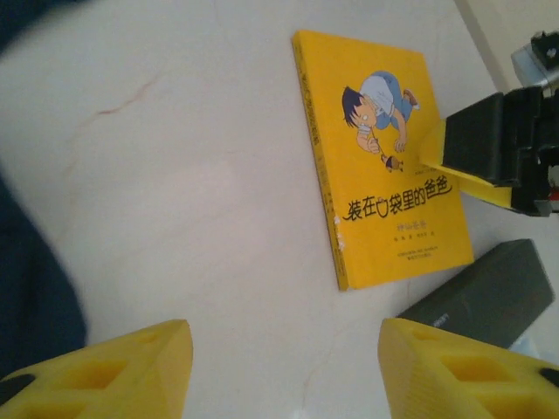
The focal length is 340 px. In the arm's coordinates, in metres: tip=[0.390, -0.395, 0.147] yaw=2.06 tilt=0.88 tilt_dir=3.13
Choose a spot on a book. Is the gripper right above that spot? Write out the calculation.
Book: pixel (384, 166)
Spot straight below the gripper: (181, 325)
Offset right in the image ≈ 0.153 m
Offset up in the image ≈ 0.121 m
Image right, in the arm's axes = (cos(yaw), sin(yaw)) = (cos(2.06), sin(2.06)) = (-0.470, 0.883)
Image up, in the arm's axes = (-sin(yaw), cos(yaw)) = (-0.883, -0.470)
Move = offset right * image right + offset up * image up = 0.153 * (-0.470, 0.883) + 0.121 * (-0.883, -0.470) = (-0.179, 0.078) m
Target = tip + move = (0.390, -0.395) + (-0.179, 0.078) = (0.211, -0.317) m
Length of the move = sqrt((-0.179)^2 + 0.078^2) = 0.195 m
Lined up (within 0.02 m)? 0.195 >= 0.02, so no
